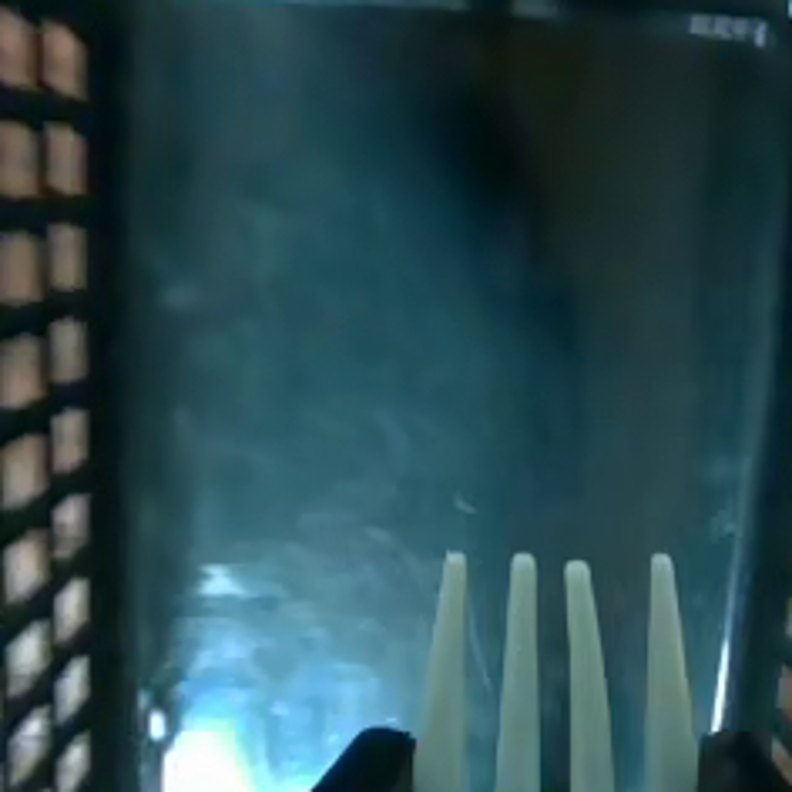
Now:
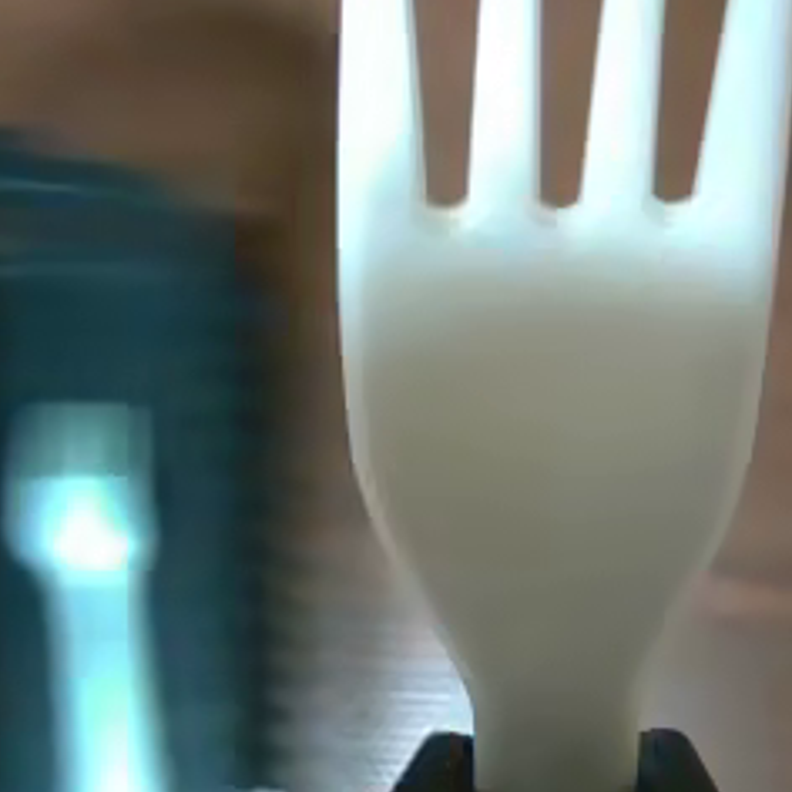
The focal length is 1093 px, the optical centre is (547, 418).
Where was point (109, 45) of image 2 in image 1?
out of view
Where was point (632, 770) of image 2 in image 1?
on the gripper
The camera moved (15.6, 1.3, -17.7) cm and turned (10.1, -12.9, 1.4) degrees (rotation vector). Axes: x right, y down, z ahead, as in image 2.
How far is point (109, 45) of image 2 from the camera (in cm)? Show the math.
In image 1: out of view, so can't triangulate
Depth by eye ≈ 34.5 cm
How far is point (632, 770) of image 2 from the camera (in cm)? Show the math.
In image 1: it moves with the camera, so can't triangulate
Depth by eye ≈ 8.6 cm
